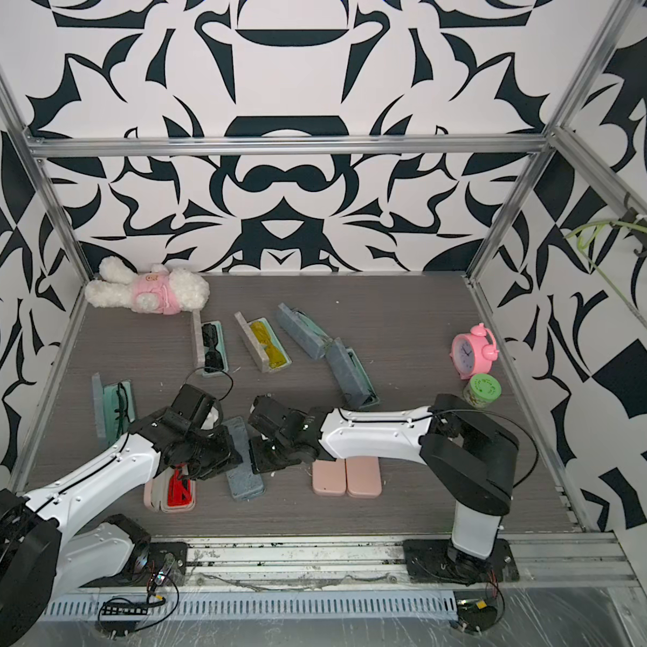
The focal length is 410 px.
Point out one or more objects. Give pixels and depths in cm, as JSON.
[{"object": "pink alarm clock", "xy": [473, 353], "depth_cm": 94.4}, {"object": "beige case with yellow glasses", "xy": [265, 345], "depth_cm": 105.0}, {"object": "grey case far open", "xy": [316, 342], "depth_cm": 98.1}, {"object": "white plush toy pink outfit", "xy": [169, 292], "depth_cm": 106.9}, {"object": "grey case with black sunglasses", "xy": [210, 355], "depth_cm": 103.0}]
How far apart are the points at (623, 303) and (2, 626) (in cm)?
97.6
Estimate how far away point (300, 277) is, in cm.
127.6
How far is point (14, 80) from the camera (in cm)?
84.4
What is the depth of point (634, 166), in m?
0.741
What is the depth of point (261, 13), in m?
0.764
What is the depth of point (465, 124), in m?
0.929
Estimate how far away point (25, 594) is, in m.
0.398
